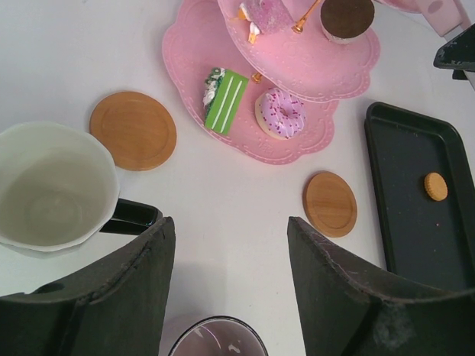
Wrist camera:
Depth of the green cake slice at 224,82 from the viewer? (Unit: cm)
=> Along the camera's viewing axis, the green cake slice at 224,82 is 37 centimetres out.
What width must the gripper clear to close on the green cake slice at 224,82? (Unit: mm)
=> The green cake slice at 224,82 is approximately 39 millimetres in width.
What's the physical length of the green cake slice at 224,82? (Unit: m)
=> Measured along its longest side, the green cake slice at 224,82 is about 0.07 metres.
